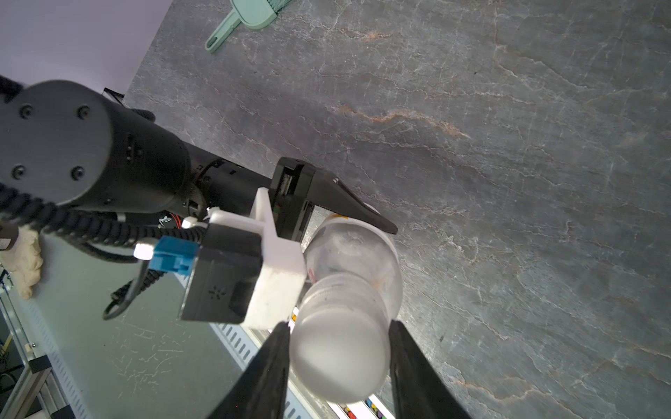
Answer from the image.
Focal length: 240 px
how far is the white cap @ (339, 344) away from the gripper tips
Reply in plain English.
=> The white cap @ (339, 344) is 0.9 centimetres away.
